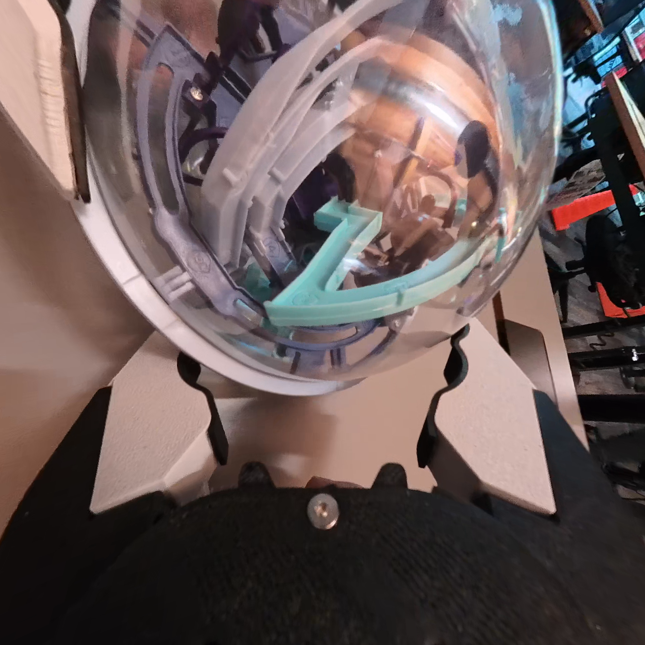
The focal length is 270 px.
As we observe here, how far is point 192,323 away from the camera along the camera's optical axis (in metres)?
0.081

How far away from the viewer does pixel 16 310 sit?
0.389 feet

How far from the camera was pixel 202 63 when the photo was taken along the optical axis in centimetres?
5.5

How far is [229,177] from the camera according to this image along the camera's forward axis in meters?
0.072

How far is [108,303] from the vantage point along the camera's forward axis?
136 millimetres

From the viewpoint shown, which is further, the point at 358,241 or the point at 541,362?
the point at 541,362

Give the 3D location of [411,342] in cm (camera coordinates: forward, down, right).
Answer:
(8.7, 0.6, 2.9)

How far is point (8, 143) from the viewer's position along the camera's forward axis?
131 mm

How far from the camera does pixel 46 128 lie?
0.053 meters

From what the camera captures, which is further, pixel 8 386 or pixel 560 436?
pixel 8 386

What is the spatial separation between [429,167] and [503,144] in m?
0.022

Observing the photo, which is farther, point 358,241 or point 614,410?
point 614,410

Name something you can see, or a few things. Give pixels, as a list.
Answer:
- dome (314,174)

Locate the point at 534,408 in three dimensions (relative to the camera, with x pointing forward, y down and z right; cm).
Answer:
(7.4, 2.4, 5.8)

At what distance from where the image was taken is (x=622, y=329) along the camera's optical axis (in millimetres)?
1332

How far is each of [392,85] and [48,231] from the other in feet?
0.537

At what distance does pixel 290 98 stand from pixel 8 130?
164mm

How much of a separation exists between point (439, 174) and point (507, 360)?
0.064 m
